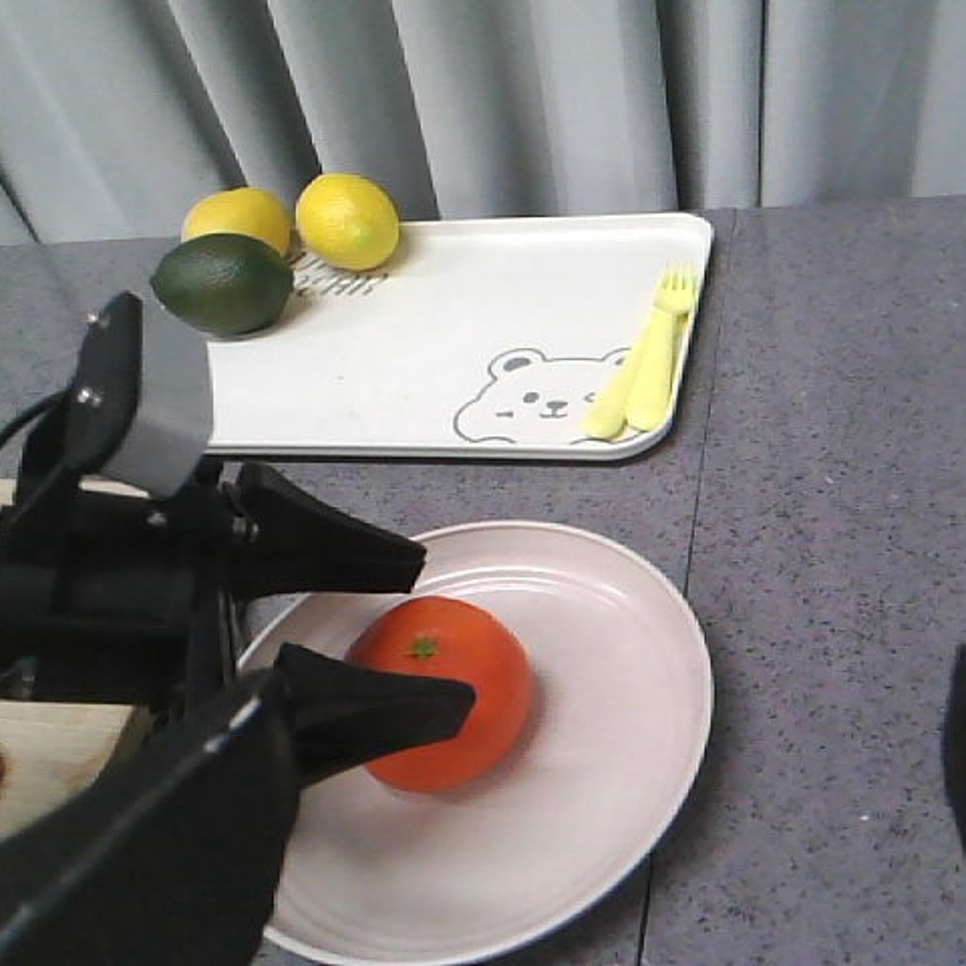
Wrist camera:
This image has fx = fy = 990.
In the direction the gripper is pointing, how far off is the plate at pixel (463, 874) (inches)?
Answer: Roughly 7.1 inches.
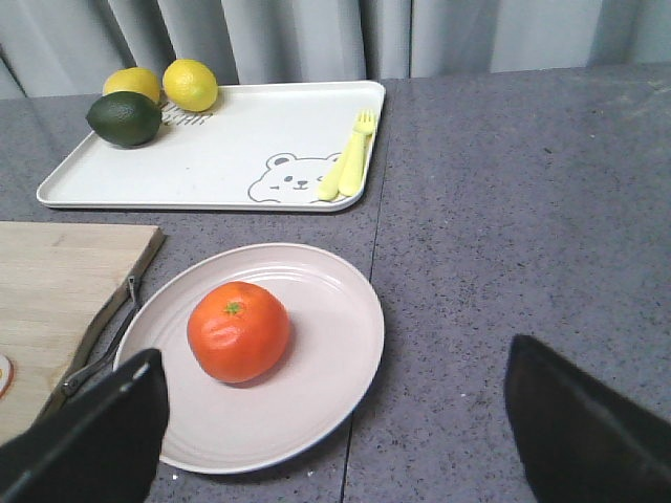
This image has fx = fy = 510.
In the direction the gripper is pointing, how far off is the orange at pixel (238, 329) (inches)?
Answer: Roughly 8.2 inches.
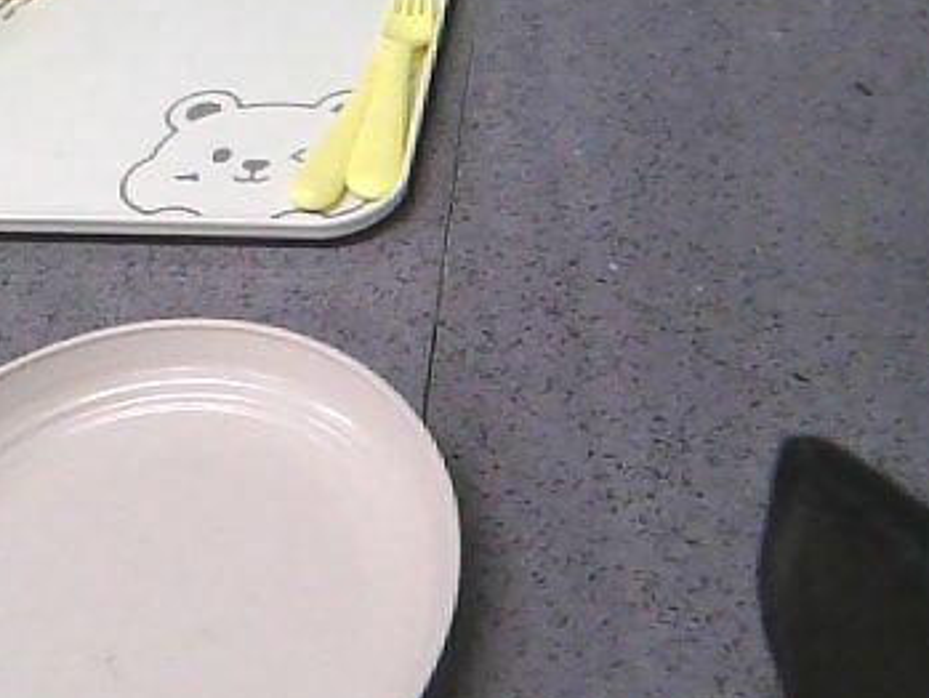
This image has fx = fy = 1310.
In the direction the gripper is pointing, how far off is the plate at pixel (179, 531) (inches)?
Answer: Roughly 10.0 inches.
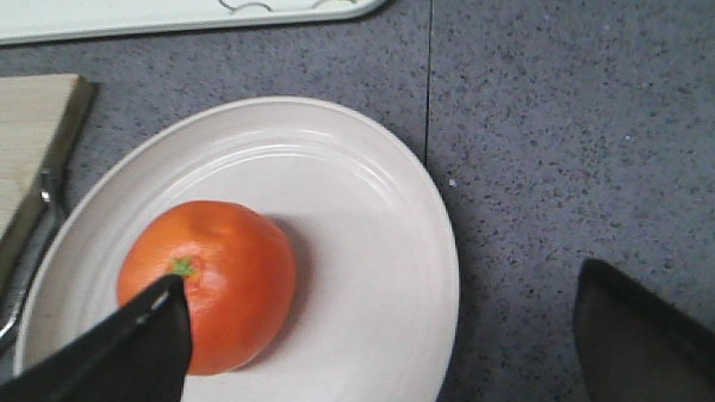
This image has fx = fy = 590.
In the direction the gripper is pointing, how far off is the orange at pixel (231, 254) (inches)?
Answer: Roughly 4.1 inches.
